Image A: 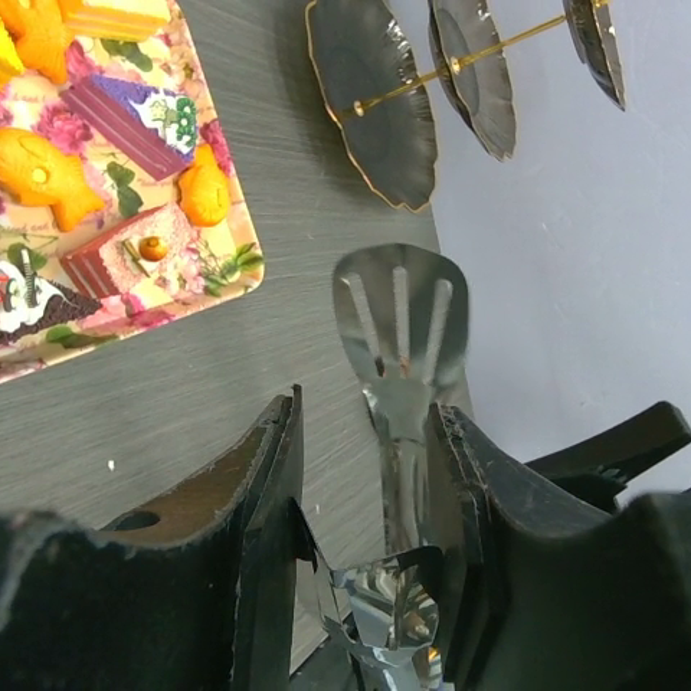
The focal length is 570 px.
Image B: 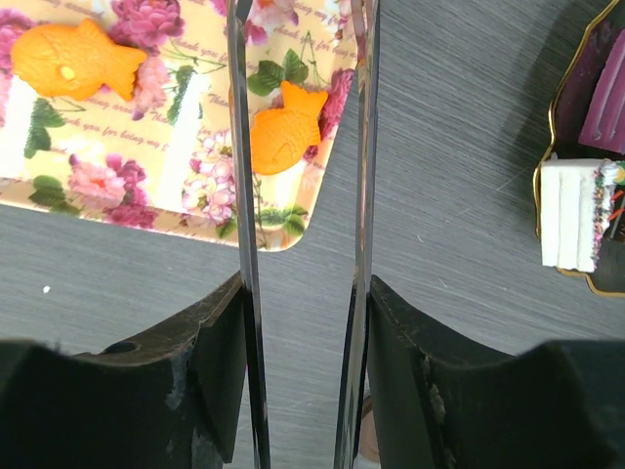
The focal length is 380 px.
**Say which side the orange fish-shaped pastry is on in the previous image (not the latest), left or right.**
Left

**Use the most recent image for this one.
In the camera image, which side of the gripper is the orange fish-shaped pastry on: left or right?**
Left

